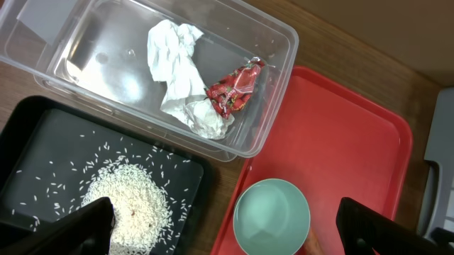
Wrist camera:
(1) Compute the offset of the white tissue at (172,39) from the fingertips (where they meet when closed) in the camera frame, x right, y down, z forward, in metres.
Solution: (-0.079, -0.163, 0.239)
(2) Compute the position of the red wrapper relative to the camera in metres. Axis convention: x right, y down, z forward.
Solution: (0.003, -0.051, 0.353)
